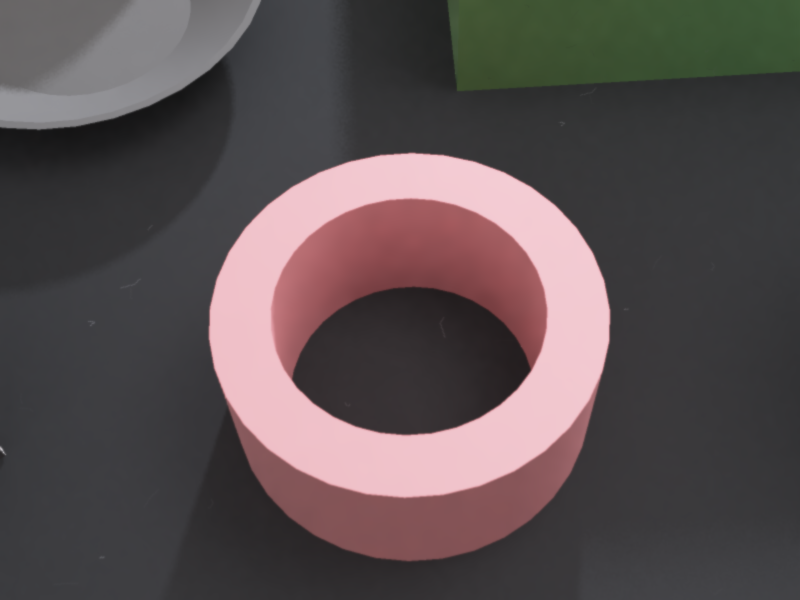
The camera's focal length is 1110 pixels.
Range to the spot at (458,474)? 27.9 centimetres
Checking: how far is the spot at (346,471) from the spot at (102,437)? 9.8 centimetres
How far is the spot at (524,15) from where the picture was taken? 38.0 centimetres
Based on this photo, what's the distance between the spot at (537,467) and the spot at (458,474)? 2.3 centimetres
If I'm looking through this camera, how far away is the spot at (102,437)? 34.0 centimetres
